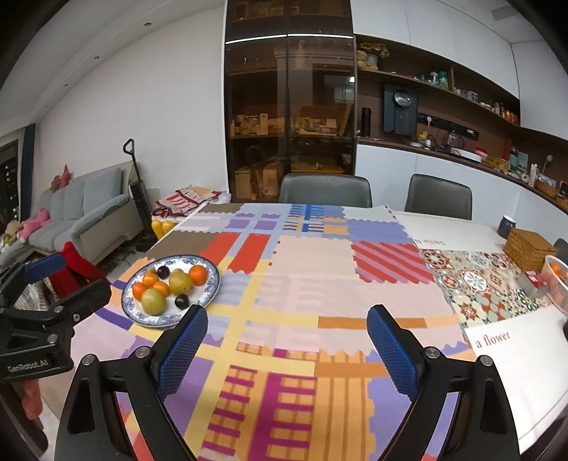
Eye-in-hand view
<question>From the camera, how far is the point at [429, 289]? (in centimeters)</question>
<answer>About 38.2 centimeters.</answer>
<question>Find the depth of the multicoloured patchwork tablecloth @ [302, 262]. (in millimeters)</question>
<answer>Its depth is about 480 millimeters.</answer>
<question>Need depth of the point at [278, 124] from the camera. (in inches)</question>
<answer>About 50.3 inches from the camera.</answer>
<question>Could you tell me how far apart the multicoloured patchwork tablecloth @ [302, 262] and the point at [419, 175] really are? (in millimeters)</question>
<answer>It comes to 799 millimeters.</answer>
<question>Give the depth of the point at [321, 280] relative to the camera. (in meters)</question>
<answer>Roughly 0.427 meters from the viewpoint.</answer>
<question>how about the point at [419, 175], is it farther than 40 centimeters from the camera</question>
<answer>Yes</answer>
